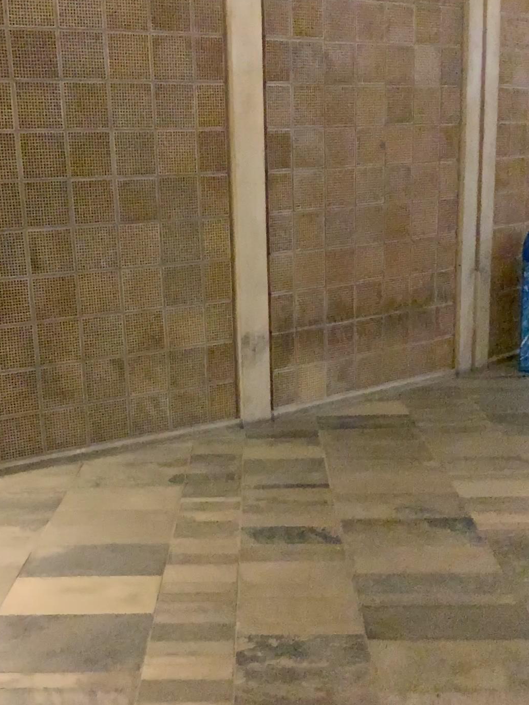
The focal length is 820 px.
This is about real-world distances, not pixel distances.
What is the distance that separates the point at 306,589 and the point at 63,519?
129cm

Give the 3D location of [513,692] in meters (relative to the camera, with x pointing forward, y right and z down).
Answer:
(2.57, 0.76, 1.04)

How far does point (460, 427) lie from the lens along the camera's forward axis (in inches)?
195

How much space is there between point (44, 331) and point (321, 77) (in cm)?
228

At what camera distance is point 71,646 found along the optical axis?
2836 millimetres

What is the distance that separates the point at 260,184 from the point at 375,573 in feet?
8.18

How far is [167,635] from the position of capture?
291cm

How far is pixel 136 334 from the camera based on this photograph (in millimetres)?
4706

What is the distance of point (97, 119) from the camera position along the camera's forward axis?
14.2 ft

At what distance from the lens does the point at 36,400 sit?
4499mm

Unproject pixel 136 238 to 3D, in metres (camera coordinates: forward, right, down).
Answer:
(4.58, -0.72, -0.64)

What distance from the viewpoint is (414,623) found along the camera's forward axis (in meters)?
2.94

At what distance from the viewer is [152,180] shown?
4.56m

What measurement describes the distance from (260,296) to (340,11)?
1808 mm

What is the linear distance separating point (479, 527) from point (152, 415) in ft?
6.74

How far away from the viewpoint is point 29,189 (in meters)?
4.23

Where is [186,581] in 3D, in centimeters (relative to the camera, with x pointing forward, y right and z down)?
(328, -31, 91)
